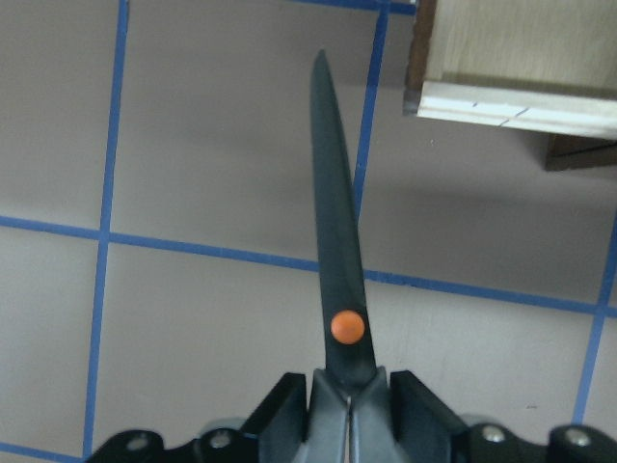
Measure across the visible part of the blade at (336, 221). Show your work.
Real span ~ 1.4 cm
Endpoints: (316, 224), (354, 219)
Span in pixels = sqrt((354 - 316)**2 + (224 - 219)**2) = 38 px
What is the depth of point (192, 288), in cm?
43.7
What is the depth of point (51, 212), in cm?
43.9
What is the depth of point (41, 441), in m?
0.466
